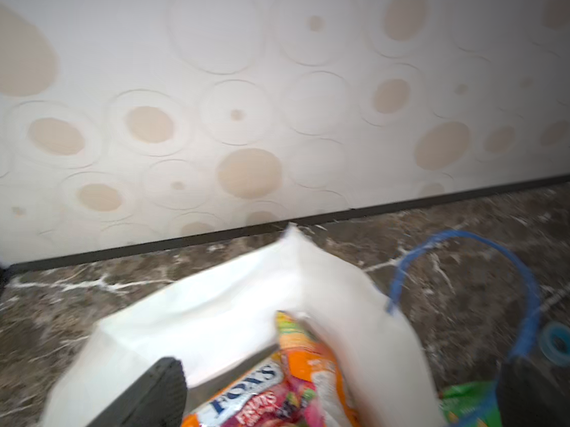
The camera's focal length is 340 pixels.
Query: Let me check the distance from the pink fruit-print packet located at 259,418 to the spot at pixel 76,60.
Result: 412 mm
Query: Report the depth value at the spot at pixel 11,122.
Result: 462 mm
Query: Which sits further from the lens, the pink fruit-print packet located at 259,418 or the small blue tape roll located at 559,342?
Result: The small blue tape roll
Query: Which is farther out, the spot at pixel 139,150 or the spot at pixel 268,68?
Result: The spot at pixel 139,150
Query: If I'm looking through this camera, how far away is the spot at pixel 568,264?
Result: 506 mm
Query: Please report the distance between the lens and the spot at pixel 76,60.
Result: 407 mm
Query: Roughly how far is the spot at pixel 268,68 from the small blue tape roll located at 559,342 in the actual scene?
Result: 536 mm
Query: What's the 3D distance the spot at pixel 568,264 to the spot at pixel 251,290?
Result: 528 mm
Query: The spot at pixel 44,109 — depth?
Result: 450 mm
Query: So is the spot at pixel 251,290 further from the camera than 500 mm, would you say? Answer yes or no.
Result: No
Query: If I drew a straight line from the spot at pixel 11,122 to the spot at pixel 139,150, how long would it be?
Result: 134 mm
